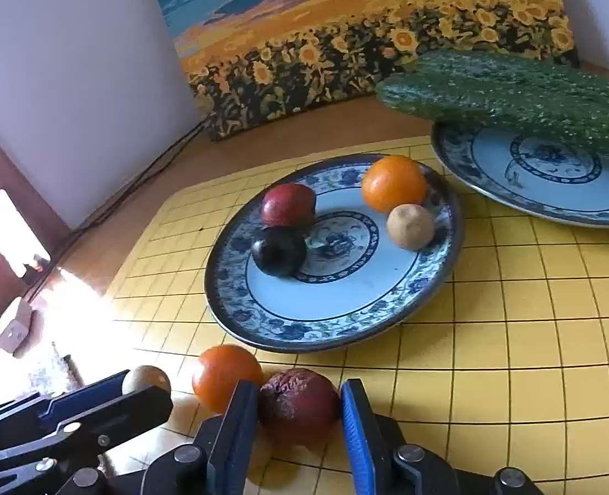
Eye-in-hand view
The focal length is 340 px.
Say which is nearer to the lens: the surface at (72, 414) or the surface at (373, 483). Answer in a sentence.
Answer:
Between the surface at (72, 414) and the surface at (373, 483), the one more in the foreground is the surface at (373, 483).
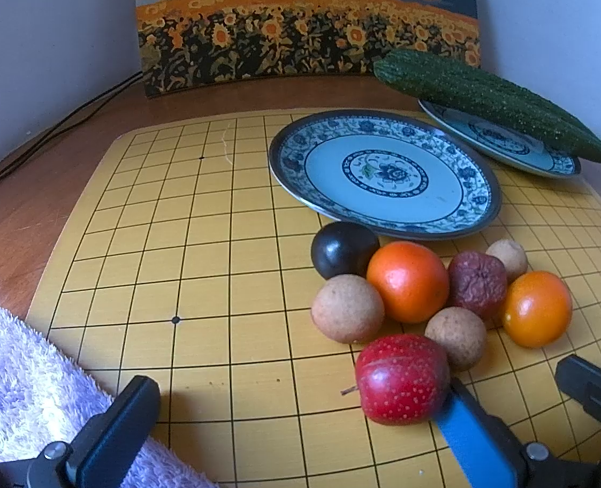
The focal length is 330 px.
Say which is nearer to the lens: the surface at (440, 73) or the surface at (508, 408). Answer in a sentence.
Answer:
Between the surface at (440, 73) and the surface at (508, 408), the one more in the foreground is the surface at (508, 408).
